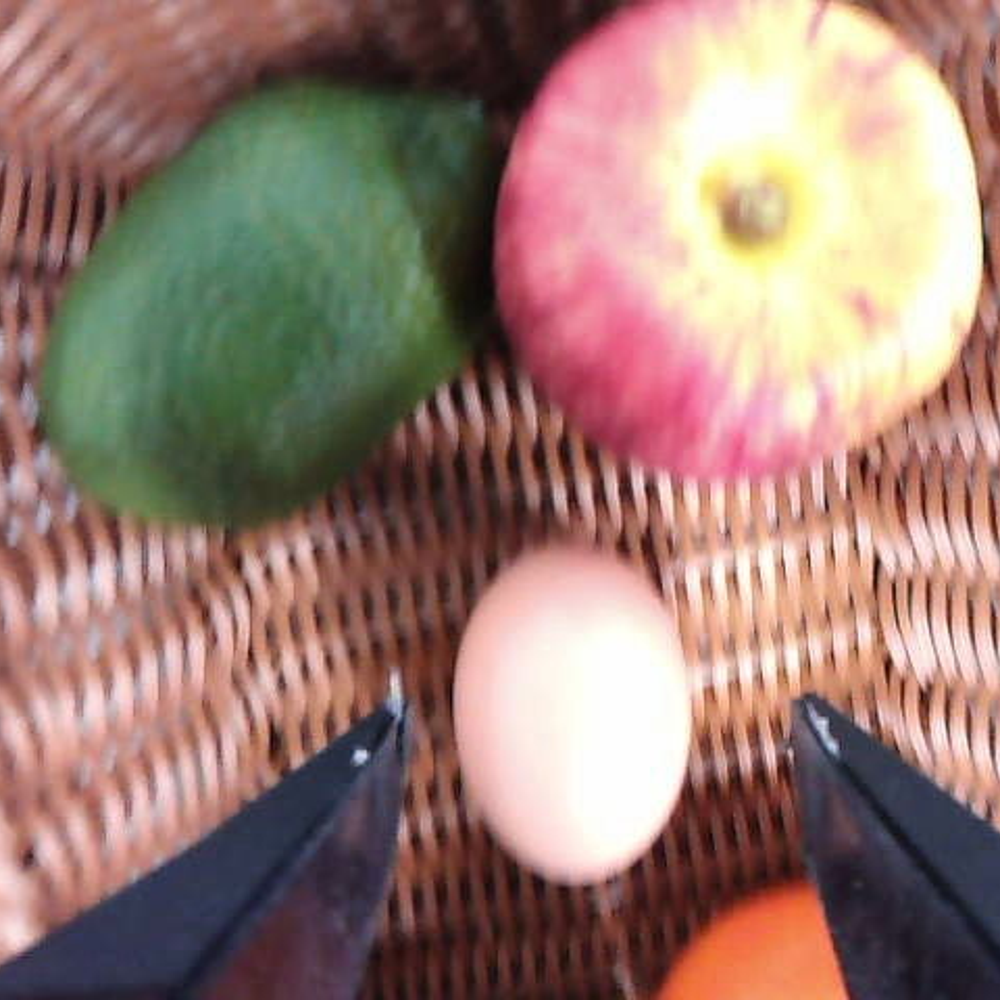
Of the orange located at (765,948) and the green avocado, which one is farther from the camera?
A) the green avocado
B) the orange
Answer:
B) the orange
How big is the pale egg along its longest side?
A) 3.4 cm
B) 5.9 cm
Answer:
B) 5.9 cm
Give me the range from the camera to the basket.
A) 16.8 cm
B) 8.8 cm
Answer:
A) 16.8 cm
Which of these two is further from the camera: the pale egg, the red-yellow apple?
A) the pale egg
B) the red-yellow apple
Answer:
A) the pale egg
